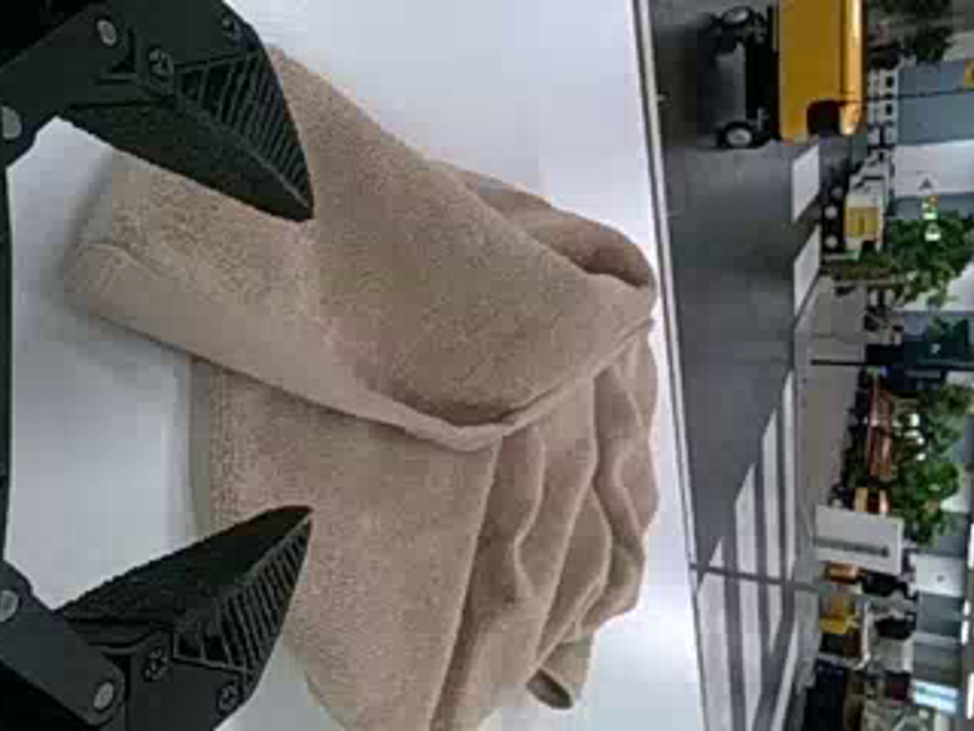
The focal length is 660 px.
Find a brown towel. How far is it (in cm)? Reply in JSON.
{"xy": [412, 330], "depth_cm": 28.0}
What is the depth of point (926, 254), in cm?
807.8
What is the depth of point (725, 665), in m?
4.436
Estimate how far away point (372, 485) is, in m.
0.287
